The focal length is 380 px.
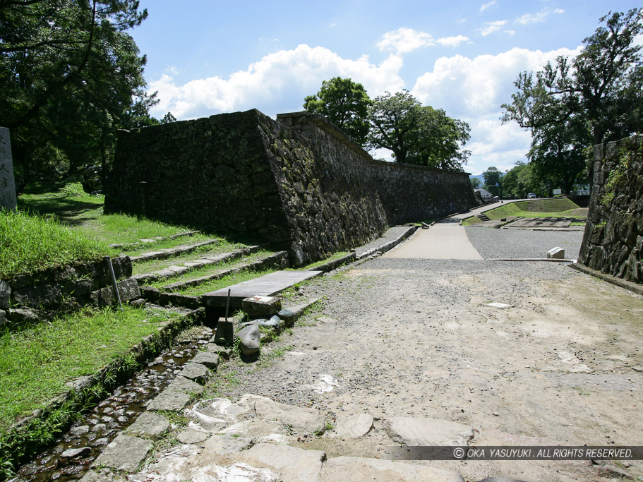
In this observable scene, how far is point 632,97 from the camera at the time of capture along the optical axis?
83.0 feet

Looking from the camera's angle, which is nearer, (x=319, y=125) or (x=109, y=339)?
(x=109, y=339)

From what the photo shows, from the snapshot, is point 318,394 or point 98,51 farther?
point 98,51

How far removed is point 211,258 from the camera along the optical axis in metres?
6.74

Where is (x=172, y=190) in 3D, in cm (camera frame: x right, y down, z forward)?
(-367, -123, 927)

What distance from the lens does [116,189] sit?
31.8 ft

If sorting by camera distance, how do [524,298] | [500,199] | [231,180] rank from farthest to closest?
1. [500,199]
2. [231,180]
3. [524,298]

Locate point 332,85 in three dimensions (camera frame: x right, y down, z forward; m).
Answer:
(0.86, -13.02, 31.97)

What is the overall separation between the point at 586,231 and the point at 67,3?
44.8ft

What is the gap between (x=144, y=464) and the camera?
2.02 metres

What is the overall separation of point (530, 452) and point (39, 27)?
13.6m

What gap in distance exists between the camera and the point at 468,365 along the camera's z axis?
10.9 ft

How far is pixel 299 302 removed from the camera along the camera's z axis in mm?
5282

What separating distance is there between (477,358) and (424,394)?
95 cm

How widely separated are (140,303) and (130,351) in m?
1.39

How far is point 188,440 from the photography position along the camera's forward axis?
2241 millimetres

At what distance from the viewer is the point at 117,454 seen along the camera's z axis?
207cm

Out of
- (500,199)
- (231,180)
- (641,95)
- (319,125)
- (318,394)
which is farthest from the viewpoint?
(500,199)

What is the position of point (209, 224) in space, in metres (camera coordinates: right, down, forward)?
(-2.63, -0.40, 8.83)

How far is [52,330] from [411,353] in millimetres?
3357

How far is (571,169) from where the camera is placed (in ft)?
121

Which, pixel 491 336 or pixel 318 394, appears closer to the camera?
pixel 318 394

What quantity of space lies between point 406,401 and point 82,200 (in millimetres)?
13236
